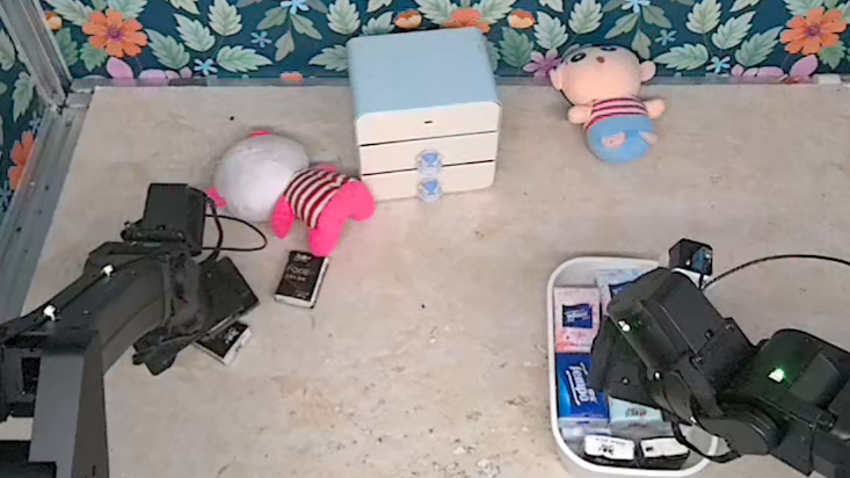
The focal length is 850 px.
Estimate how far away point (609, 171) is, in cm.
112.7
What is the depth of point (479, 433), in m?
0.906
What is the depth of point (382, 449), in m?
0.898
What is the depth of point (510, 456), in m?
0.889
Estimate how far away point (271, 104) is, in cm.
121.8
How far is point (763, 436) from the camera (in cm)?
54.7
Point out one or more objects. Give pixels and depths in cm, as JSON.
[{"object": "black packet", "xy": [304, 276], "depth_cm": 100.6}, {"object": "small blue-top drawer cabinet", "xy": [427, 101], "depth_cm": 99.0}]
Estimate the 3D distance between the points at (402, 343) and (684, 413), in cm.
40.5
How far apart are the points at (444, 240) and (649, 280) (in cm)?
44.4
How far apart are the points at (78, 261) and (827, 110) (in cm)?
102.7
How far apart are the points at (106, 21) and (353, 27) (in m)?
0.344
